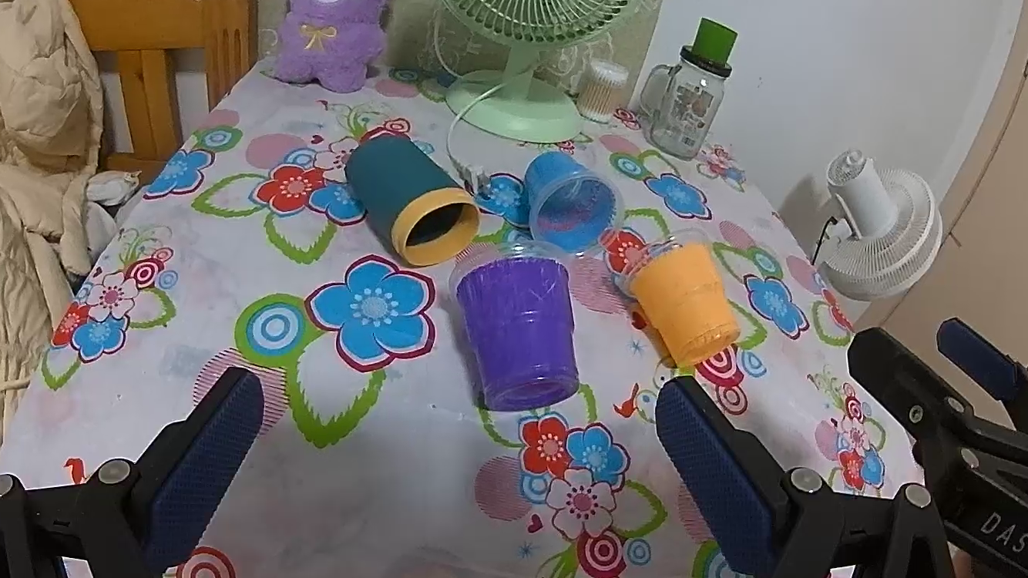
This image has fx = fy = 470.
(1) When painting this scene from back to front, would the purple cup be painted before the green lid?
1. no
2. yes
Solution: 1.
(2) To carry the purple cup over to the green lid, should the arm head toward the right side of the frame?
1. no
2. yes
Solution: 2.
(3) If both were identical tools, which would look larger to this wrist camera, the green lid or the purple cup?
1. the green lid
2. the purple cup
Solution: 2.
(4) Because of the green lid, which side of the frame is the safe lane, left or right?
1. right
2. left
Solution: 2.
